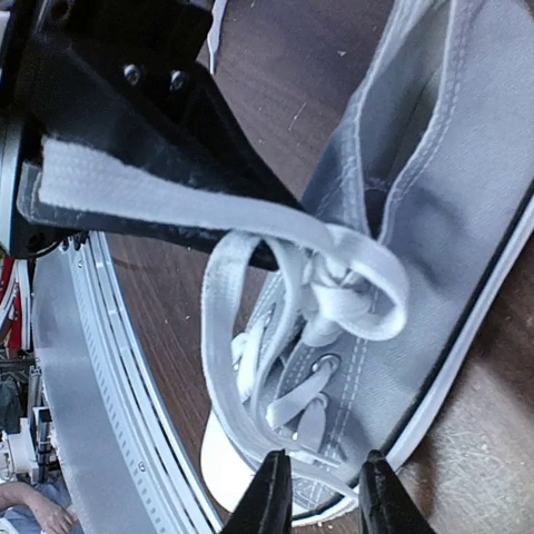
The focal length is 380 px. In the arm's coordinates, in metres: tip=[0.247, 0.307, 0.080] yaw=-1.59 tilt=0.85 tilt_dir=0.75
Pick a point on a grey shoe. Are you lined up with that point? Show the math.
Grey shoe: pixel (444, 161)
Spot straight below the gripper: (395, 431)
Offset right in the image ≈ 0.028 m
Offset up in the image ≈ 0.086 m
Image right, in the arm's axes = (cos(yaw), sin(yaw)) = (cos(-1.59), sin(-1.59)) = (-0.019, -1.000)
Image up, in the arm's axes = (-sin(yaw), cos(yaw)) = (1.000, -0.019)
Move = offset right × image right + offset up × image up = 0.028 × (-0.019, -1.000) + 0.086 × (1.000, -0.019) = (0.085, -0.030) m
Goal = tip + move = (0.247, 0.307) + (0.085, -0.030) = (0.332, 0.277) m
Length of the move = √(0.085² + (-0.030)²) = 0.090 m
Lined up (within 0.02 m)? 0.090 ≥ 0.02, so no
